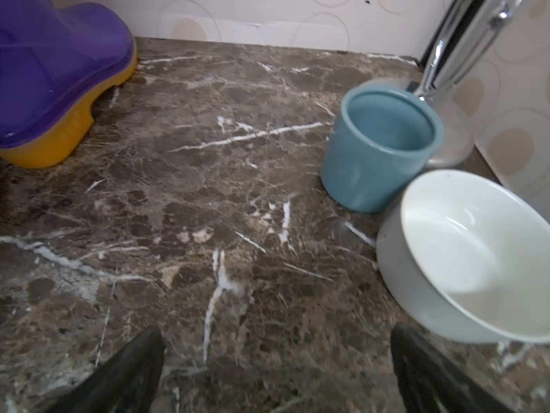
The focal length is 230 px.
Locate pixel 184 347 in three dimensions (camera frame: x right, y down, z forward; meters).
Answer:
(-0.059, 0.084, 0.149)

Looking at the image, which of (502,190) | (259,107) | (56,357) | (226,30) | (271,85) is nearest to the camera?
(56,357)

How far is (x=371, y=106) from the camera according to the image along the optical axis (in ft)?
0.635

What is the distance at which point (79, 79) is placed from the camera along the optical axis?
21.9 cm

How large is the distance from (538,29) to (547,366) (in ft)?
1.139

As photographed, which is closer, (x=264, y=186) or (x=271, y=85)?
(x=264, y=186)

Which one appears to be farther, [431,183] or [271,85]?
[271,85]

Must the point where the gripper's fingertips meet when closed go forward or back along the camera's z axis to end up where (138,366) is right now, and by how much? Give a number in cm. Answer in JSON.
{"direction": "back", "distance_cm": 1.7}

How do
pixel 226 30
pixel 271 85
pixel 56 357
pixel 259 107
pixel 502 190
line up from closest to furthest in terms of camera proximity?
1. pixel 56 357
2. pixel 502 190
3. pixel 259 107
4. pixel 271 85
5. pixel 226 30

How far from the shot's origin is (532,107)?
0.921ft

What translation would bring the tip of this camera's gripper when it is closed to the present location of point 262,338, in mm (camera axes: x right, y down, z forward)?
(-9, 32, 60)

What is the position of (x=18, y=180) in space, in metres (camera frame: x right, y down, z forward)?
(-0.225, -0.021, 0.202)

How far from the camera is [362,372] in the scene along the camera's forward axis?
150 millimetres

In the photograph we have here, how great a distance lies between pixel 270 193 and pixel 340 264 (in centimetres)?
8.5

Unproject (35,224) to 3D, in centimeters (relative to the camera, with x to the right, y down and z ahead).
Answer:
(-18.9, 1.4, 18.3)

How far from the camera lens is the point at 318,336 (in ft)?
0.521

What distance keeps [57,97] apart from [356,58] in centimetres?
38.6

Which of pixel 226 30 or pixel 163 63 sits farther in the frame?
pixel 226 30

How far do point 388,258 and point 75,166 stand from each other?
11.08 inches

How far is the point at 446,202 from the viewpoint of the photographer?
0.185m

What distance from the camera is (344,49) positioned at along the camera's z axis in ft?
1.348

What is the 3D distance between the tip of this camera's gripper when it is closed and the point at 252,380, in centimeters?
7.1

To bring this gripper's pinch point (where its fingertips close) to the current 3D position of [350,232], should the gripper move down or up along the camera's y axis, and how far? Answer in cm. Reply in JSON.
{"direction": "up", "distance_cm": 2.9}

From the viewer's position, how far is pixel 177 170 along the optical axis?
22.3cm

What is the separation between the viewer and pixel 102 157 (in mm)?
223

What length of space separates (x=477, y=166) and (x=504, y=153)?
4.14 inches

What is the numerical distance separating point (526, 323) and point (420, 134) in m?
0.131
